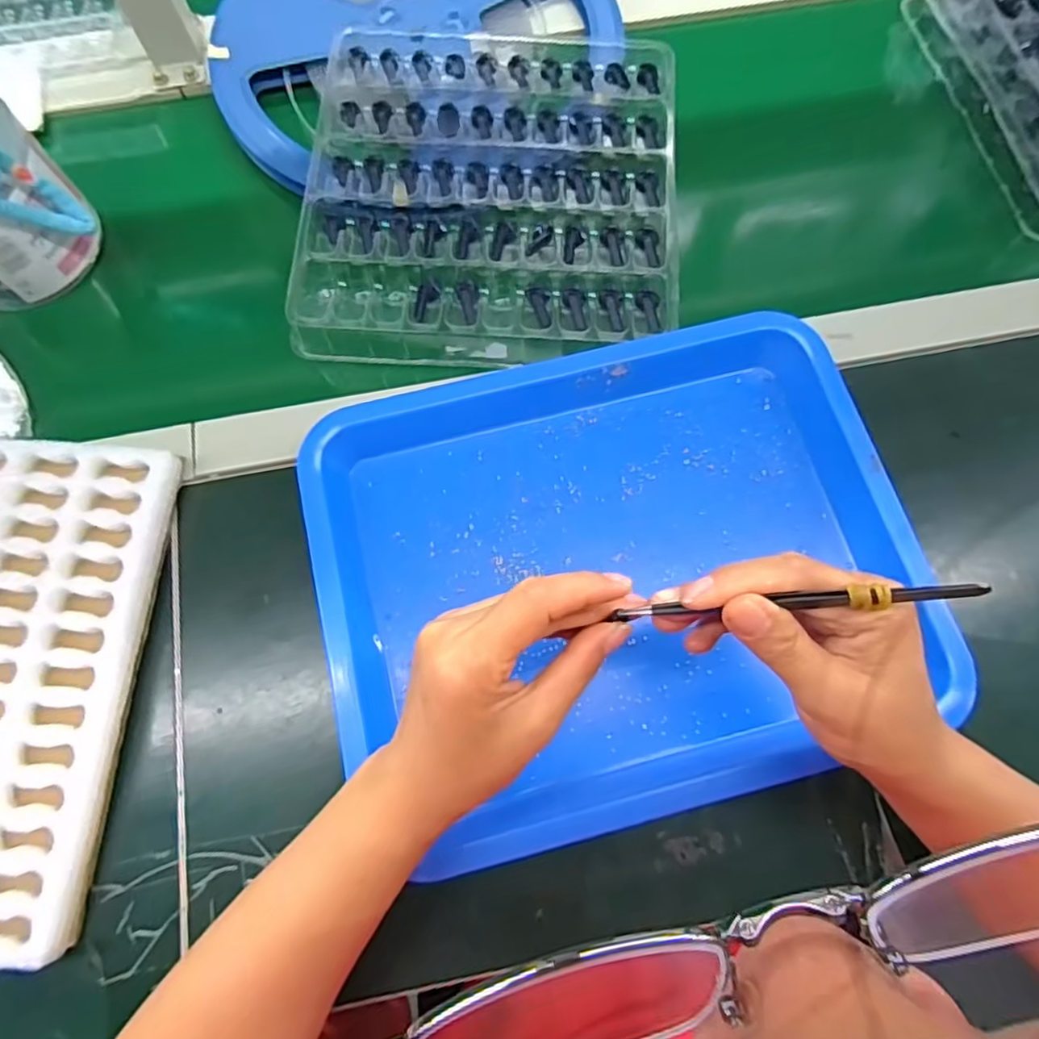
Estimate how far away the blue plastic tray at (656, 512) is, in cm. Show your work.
Edges: (327, 672), (906, 511)
Real span ≈ 34.7 cm
Span in pixels = sqrt((906 - 327)^2 + (672 - 511)^2) = 601 px
Focal length ≈ 620 px
Depth = focal length * real span / span in pixels = 620 * 34.7 / 601 = 35.8 cm
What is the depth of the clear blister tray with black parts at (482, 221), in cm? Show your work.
Edges: (301, 206), (673, 206)
Real span ≈ 26.6 cm
Span in pixels = 673 - 301 = 372 px
Depth = focal length * real span / span in pixels = 620 * 26.6 / 372 = 44.3 cm
